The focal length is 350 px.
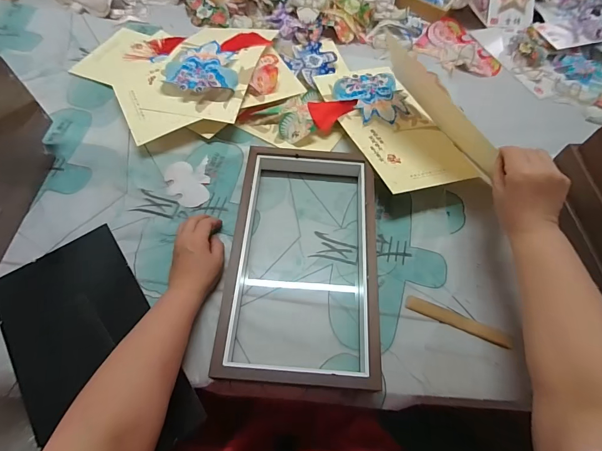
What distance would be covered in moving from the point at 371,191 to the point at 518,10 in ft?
2.300

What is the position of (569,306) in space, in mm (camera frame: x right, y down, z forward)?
(275, 83, 361)

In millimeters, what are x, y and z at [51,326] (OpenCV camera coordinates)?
(-333, 135, 468)

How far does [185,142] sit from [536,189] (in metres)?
0.533

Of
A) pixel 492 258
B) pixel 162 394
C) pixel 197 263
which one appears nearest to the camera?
pixel 162 394

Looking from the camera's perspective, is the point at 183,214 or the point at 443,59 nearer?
the point at 183,214

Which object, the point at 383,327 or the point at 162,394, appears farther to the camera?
the point at 383,327

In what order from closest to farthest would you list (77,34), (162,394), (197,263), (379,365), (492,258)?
(162,394)
(379,365)
(197,263)
(492,258)
(77,34)

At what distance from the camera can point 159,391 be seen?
0.354 meters

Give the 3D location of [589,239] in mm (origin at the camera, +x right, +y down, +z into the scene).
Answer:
(419, 21, 512)

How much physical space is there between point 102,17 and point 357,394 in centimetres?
94.0

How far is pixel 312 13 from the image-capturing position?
2.617 ft

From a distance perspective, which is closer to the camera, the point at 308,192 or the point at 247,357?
the point at 247,357

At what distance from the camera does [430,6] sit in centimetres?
82.7

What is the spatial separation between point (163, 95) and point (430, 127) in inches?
18.98

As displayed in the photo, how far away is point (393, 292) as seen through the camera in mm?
502

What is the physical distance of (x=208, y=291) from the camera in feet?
1.543

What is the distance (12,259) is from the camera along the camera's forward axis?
0.520 metres

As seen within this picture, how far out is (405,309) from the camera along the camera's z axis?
0.491 meters

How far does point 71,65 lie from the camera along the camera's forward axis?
28.29 inches

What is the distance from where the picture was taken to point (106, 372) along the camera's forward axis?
0.351 metres

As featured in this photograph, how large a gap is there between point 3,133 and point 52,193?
0.366 feet

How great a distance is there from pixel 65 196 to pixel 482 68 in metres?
0.852
